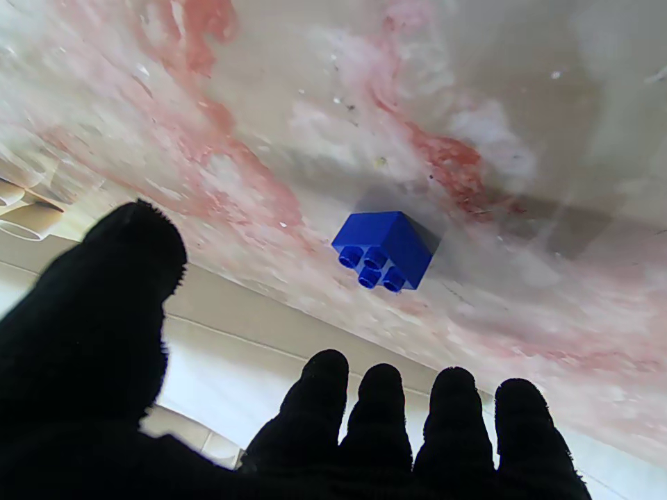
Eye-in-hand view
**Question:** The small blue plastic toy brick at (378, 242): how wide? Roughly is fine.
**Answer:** Something like 4 cm.

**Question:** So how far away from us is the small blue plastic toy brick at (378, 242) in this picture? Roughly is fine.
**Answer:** It's about 16 cm away.

